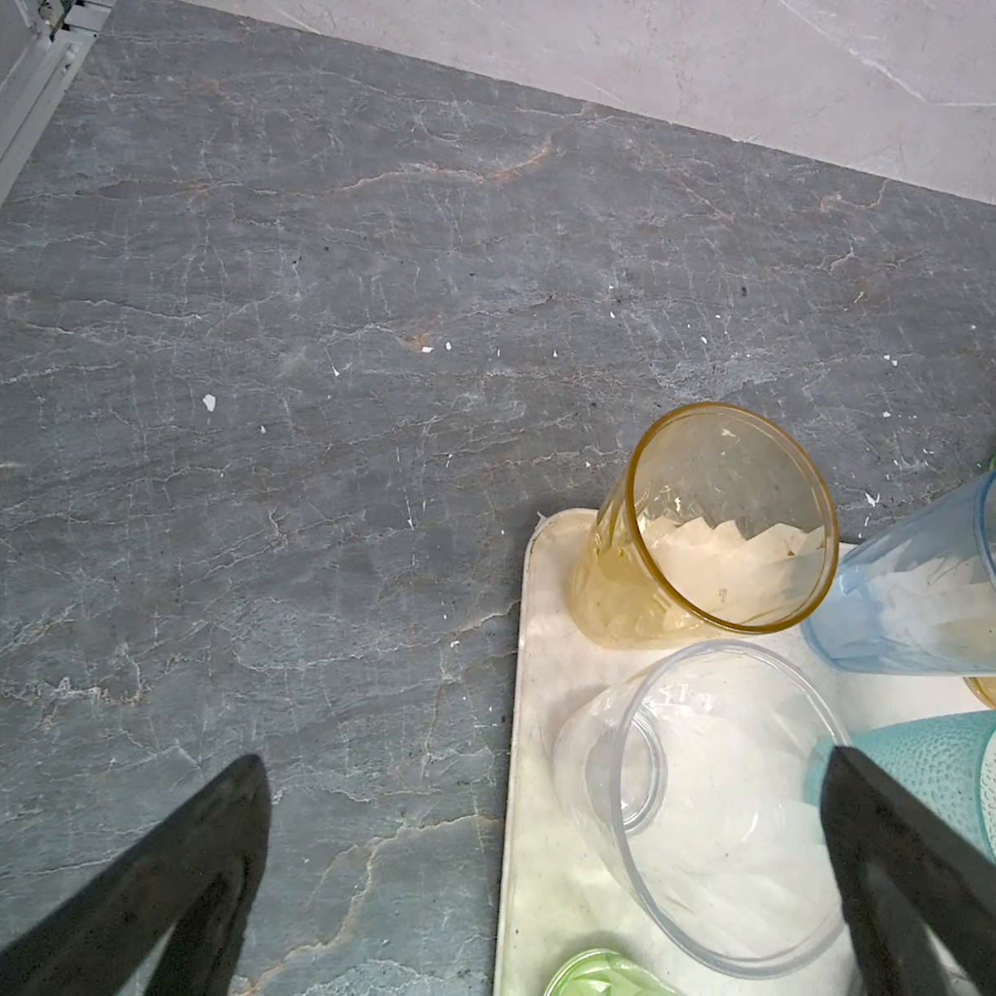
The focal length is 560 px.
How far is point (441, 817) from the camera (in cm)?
27.1
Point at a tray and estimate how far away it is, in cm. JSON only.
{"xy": [568, 907], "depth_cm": 26.6}
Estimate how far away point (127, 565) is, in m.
0.284
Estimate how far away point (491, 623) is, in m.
0.311
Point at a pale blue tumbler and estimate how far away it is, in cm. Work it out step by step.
Position in the image: (989, 599)
Opposite edges: (974, 480), (981, 675)
Size in pixels = √((981 - 974)² + (675 - 480)²) = 195 px
Actual size ≈ 8.1 cm
Distance from the camera = focal length · actual size / size in pixels = 560 · 8.1 / 195 = 23.3 cm
